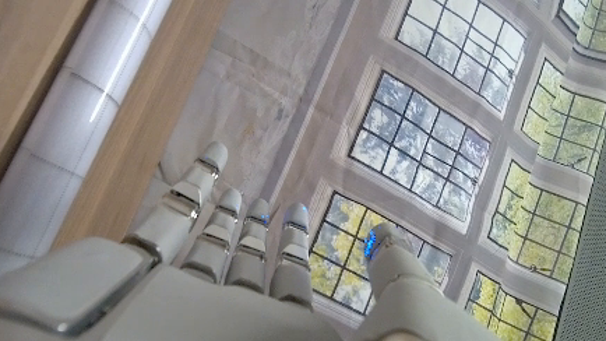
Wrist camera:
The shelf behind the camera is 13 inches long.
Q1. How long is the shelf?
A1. The shelf is 13 inches long.

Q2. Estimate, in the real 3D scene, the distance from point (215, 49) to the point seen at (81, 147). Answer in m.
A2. 0.416 metres

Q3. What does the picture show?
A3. A pale robotic hand reaches out in front of tall paned windows with greenery behind them, with wood-coloured strips off to one side.

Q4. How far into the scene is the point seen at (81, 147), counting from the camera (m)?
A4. 0.175 metres

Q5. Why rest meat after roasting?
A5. Resting lets the juices settle, so less runs out when the meat is cut.

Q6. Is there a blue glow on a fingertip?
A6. Yes, there is.

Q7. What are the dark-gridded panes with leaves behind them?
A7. Windows

